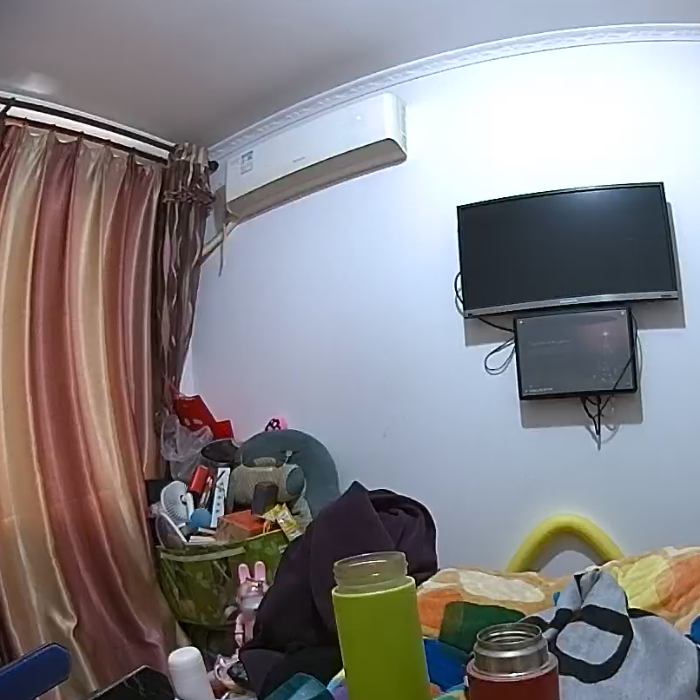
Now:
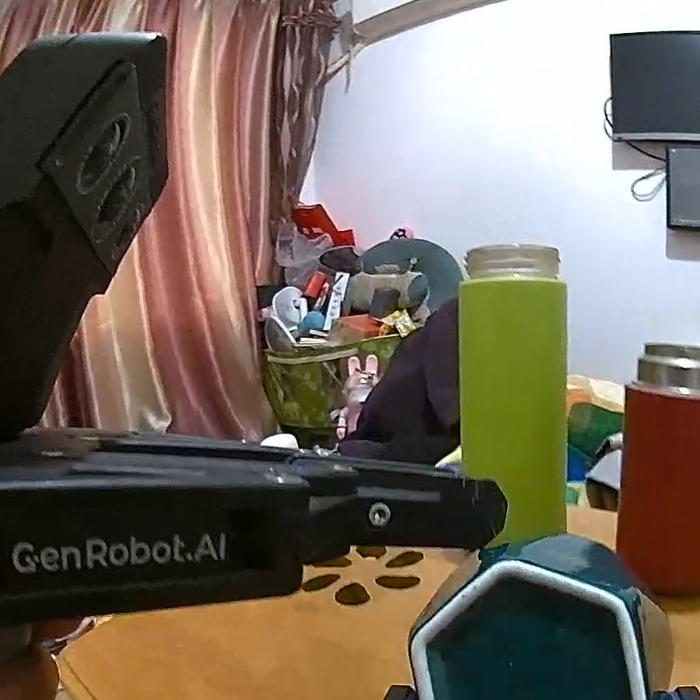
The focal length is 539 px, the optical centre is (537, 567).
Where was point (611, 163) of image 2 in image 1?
[465, 339]
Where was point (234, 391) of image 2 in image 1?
[133, 590]
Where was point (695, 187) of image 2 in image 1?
[542, 355]
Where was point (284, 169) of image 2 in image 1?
[165, 358]
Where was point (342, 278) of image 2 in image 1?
[224, 473]
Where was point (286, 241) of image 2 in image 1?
[169, 434]
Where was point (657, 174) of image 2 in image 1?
[506, 346]
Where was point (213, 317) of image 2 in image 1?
[107, 515]
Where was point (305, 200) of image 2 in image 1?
[184, 390]
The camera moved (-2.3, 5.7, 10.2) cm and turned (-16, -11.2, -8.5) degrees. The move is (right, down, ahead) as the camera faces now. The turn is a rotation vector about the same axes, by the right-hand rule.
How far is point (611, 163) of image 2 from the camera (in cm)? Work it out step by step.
Same point in image 1: (465, 339)
Lens distortion: too large to triangulate
Estimated depth: about 140.9 cm
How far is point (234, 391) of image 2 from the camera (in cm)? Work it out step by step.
Same point in image 1: (133, 590)
Lens distortion: too large to triangulate
Estimated depth: about 165.4 cm
